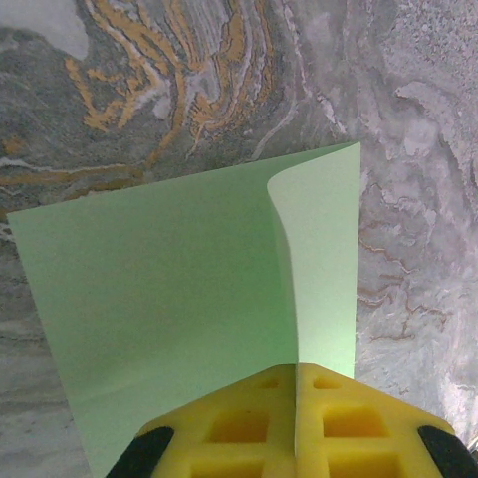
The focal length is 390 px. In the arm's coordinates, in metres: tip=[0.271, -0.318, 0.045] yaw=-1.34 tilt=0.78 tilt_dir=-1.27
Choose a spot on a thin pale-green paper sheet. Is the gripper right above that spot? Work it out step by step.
Thin pale-green paper sheet: at (175, 288)
Where the gripper would land: (225, 335)
Error right in the picture ≈ -0.013 m
Error up in the picture ≈ 0.020 m
Picture right, in the arm's axes = (cos(yaw), sin(yaw)) = (cos(-1.34), sin(-1.34)) = (0.229, -0.973)
Picture up, in the arm's axes = (-sin(yaw), cos(yaw)) = (0.973, 0.229)
Move = error right * picture right + error up * picture up = -0.013 * (0.229, -0.973) + 0.020 * (0.973, 0.229) = (0.016, 0.017) m
Target = tip + move = (0.271, -0.318) + (0.016, 0.017) = (0.287, -0.301) m
Distance to move = sqrt(0.016^2 + 0.017^2) = 0.023 m
Lined up (within 0.02 m)? 0.023 >= 0.02, so no
